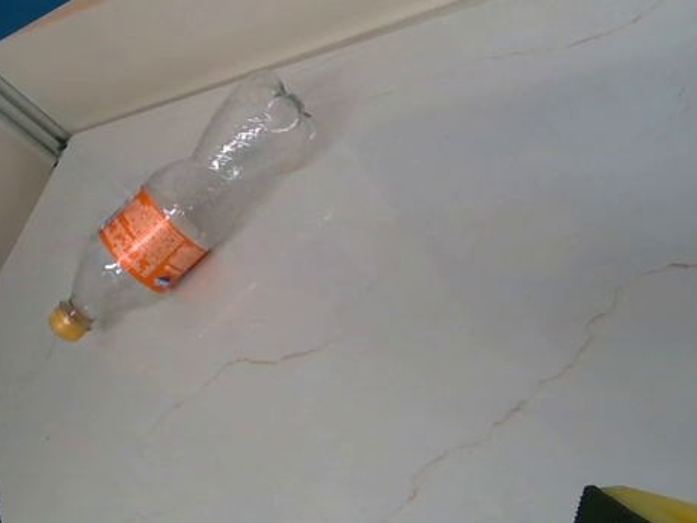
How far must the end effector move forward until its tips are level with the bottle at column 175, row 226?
approximately 33.3cm
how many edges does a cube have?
twelve edges
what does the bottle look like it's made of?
it looks like it's made of clear plastic.
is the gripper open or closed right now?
can't tell from this view
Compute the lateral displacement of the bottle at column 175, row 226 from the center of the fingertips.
left by 7.7cm
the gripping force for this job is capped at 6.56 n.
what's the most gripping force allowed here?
the gripping force is capped at 6.56 n.
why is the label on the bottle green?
it's not green, it's orange
